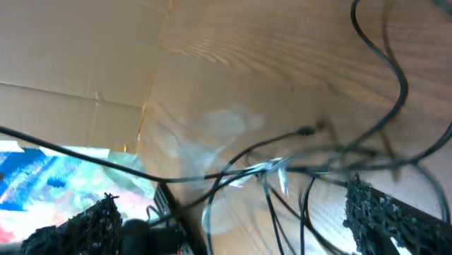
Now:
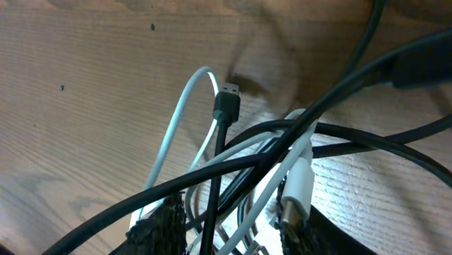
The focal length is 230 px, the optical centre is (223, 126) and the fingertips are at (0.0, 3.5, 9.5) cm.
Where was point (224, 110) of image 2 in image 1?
[303, 133]
